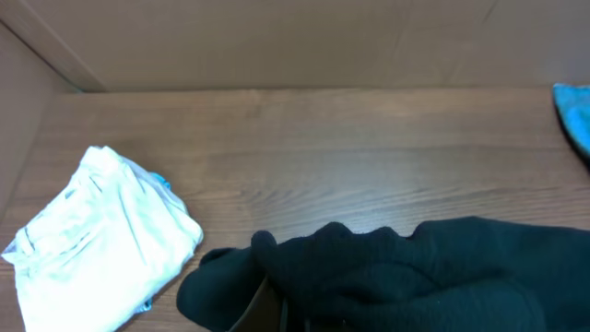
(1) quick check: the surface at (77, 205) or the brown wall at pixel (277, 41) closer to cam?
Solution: the surface at (77, 205)
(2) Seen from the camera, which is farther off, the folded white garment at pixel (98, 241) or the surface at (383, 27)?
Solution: the surface at (383, 27)
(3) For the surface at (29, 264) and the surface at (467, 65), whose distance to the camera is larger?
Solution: the surface at (467, 65)
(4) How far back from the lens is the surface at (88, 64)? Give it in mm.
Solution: 647 mm
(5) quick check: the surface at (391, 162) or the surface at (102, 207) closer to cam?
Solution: the surface at (102, 207)
